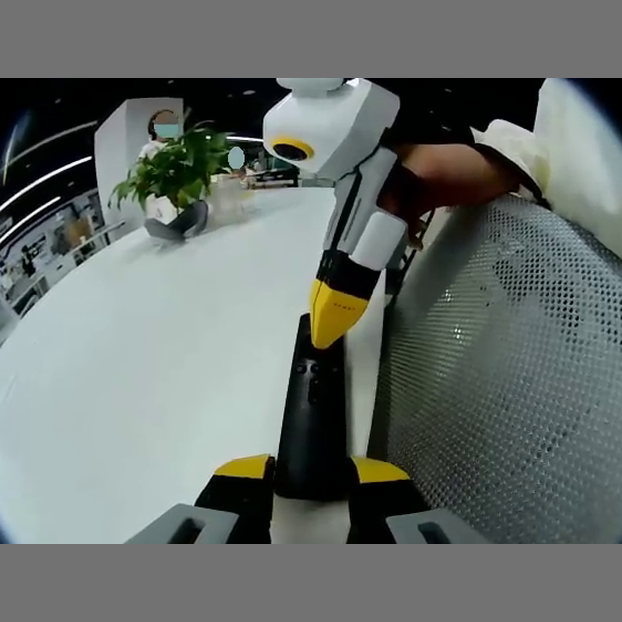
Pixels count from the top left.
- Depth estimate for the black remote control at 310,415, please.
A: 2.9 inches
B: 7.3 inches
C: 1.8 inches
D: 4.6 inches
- D: 4.6 inches
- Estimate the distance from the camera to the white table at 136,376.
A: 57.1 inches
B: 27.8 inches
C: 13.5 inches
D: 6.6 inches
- D: 6.6 inches
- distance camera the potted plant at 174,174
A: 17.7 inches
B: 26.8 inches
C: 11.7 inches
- A: 17.7 inches
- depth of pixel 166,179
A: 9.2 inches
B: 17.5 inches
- B: 17.5 inches
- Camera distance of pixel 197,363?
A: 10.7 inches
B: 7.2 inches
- B: 7.2 inches
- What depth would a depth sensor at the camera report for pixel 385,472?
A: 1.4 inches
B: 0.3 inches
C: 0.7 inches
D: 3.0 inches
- D: 3.0 inches
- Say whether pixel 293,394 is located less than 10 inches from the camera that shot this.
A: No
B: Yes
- B: Yes
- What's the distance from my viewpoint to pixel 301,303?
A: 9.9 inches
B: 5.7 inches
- A: 9.9 inches
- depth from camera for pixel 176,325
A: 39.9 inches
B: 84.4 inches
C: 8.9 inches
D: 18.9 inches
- C: 8.9 inches
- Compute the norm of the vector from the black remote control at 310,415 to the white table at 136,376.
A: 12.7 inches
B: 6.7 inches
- B: 6.7 inches
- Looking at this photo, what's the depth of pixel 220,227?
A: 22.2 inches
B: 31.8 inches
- A: 22.2 inches
